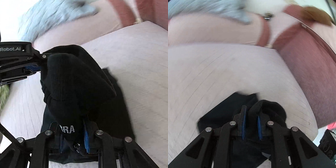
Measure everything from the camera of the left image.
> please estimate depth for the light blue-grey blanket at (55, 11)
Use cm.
Somewhere near 46 centimetres.
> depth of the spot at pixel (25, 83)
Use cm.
The camera is 58 centimetres from the spot at pixel (25, 83).
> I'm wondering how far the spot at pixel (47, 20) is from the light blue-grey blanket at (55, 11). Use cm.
It comes to 8 centimetres.
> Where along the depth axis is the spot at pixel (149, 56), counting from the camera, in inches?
Close to 10 inches.
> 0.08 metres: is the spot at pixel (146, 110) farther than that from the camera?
Yes.
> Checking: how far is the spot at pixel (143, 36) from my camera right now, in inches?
13 inches or so.
